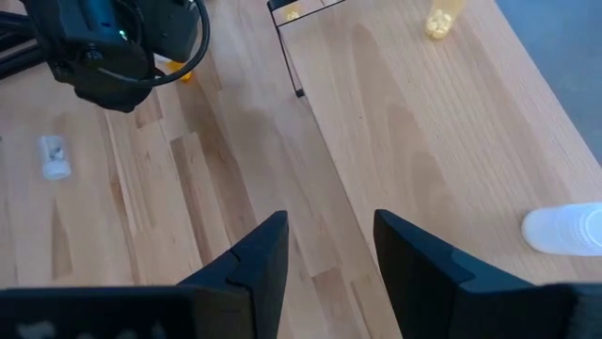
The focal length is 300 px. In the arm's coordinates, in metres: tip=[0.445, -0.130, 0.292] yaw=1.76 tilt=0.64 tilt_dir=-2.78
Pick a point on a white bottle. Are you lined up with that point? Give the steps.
White bottle: pixel (562, 227)
Spot straight below the gripper: (345, 243)
Error right in the image ≈ 0.140 m
Error up in the image ≈ 0.004 m
Image right, in the arm's axes = (cos(yaw), sin(yaw)) = (cos(1.76), sin(1.76)) = (-0.188, 0.982)
Image up, in the arm's axes = (-sin(yaw), cos(yaw)) = (-0.982, -0.188)
Move = error right × image right + error up × image up = 0.140 × (-0.188, 0.982) + 0.004 × (-0.982, -0.188) = (-0.030, 0.137) m
New position = tip + move = (0.445, -0.130) + (-0.030, 0.137) = (0.415, 0.007) m
Length of the move = √((-0.030)² + 0.137²) = 0.140 m
Lined up (within 0.02 m)? 0.140 ≥ 0.02, so no
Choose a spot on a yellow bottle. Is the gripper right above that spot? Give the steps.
Yellow bottle: pixel (439, 23)
Spot straight below the gripper: (345, 243)
Error right in the image ≈ 0.092 m
Error up in the image ≈ 0.188 m
Image right, in the arm's axes = (cos(yaw), sin(yaw)) = (cos(1.76), sin(1.76)) = (-0.188, 0.982)
Image up, in the arm's axes = (-sin(yaw), cos(yaw)) = (-0.982, -0.188)
Move = error right × image right + error up × image up = 0.092 × (-0.188, 0.982) + 0.188 × (-0.982, -0.188) = (-0.202, 0.055) m
New position = tip + move = (0.445, -0.130) + (-0.202, 0.055) = (0.243, -0.075) m
Length of the move = √((-0.202)² + 0.055²) = 0.209 m
Lined up (within 0.02 m)? 0.209 ≥ 0.02, so no
